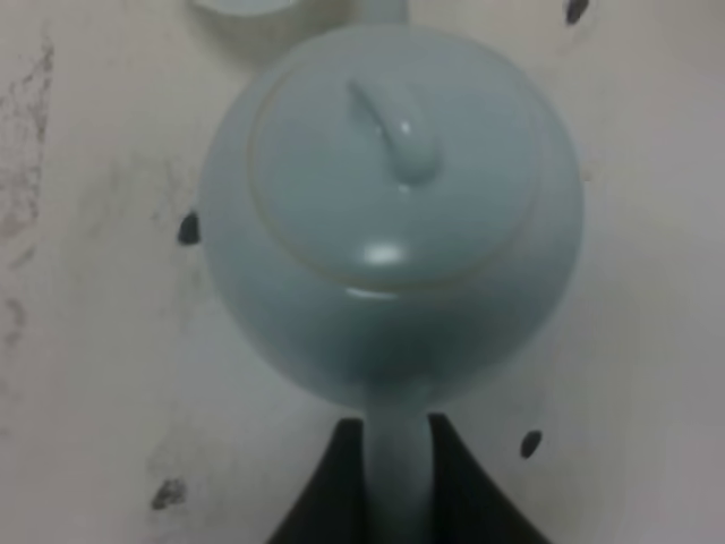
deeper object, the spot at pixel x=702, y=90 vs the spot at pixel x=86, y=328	The spot at pixel x=702, y=90
